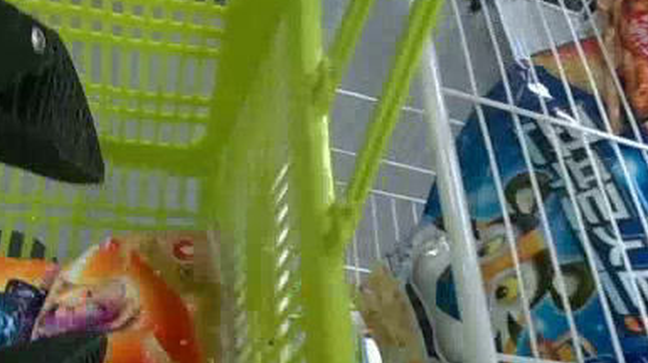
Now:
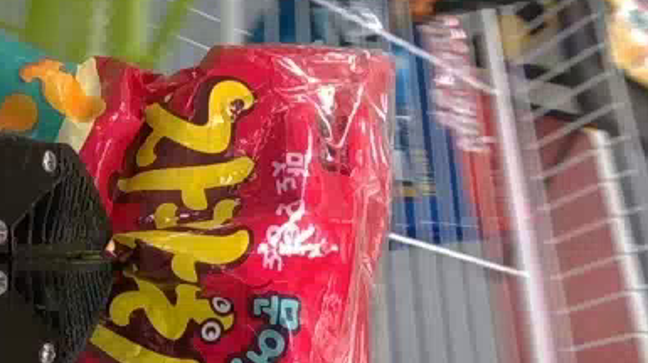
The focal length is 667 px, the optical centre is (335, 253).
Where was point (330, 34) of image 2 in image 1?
[539, 151]
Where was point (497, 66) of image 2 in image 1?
out of view
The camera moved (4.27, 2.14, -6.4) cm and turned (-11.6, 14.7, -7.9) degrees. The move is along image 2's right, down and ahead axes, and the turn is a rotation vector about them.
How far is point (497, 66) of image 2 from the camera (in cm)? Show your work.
Match in image 1: out of view, so can't triangulate
Depth by eye ≈ 55.5 cm
